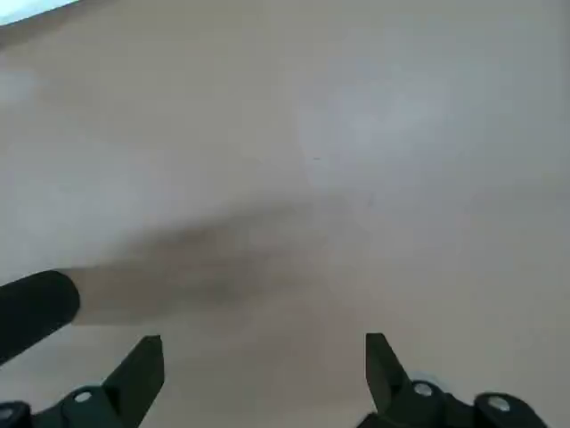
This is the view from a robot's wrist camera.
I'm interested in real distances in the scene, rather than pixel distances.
Q1. How far is it from the spot at [257, 192] over to the spot at [532, 89]? No need to be exact.
A1. 15 inches

Q2. Could you tell me how far apart the spot at [27, 286] and the spot at [461, 382] really are? No need to be exact.
A2. 25 inches

Q3. Find the distance between the spot at [142, 292] and the spot at [330, 209]. No need to be exact.
A3. 13 inches

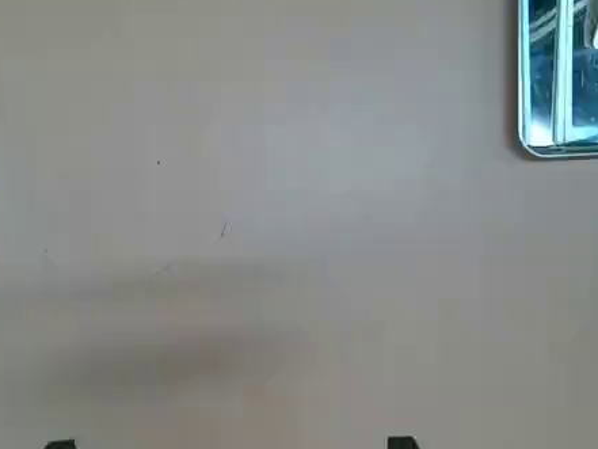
Q4. How far is it from the spot at [429, 273] over to the spot at [556, 224]? No need to be exact.
A4. 6 inches

Q5. Could you tell me how far apart the spot at [90, 318] and the spot at [496, 229] really are? No need to be exact.
A5. 17 inches

Q6. Find the distance between the spot at [160, 34] and the spot at [46, 171]. No need to be exact.
A6. 7 inches

